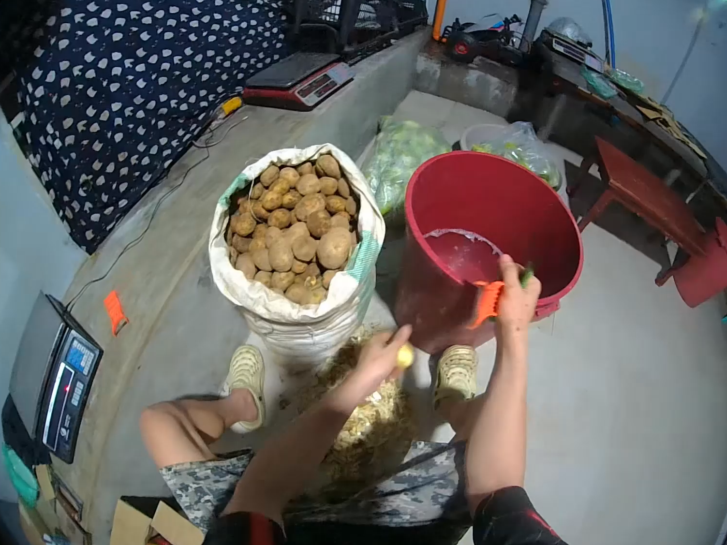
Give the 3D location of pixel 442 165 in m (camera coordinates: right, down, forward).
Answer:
(0.201, -0.276, 0.711)

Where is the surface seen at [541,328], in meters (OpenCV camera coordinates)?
(0.707, 0.225, 1.018)

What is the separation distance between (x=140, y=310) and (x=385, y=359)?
56.5 cm

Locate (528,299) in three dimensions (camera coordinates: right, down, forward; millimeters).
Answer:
(217, 35, 348)

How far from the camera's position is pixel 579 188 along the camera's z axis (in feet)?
4.785

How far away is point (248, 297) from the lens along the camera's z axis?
0.523 meters

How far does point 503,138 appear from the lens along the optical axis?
125.6cm

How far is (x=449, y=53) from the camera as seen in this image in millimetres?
1660

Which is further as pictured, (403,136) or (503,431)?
(403,136)

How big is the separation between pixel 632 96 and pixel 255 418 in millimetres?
2115

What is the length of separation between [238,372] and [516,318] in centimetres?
82.3

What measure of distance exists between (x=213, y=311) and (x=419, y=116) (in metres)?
1.766

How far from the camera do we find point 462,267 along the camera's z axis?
2.904ft

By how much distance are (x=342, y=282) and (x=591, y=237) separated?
173.9 centimetres

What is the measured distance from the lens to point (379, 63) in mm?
1247

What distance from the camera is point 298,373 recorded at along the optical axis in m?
0.911

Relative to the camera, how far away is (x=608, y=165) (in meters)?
0.961

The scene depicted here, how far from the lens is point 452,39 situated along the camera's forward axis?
5.307 ft

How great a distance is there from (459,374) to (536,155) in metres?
1.004
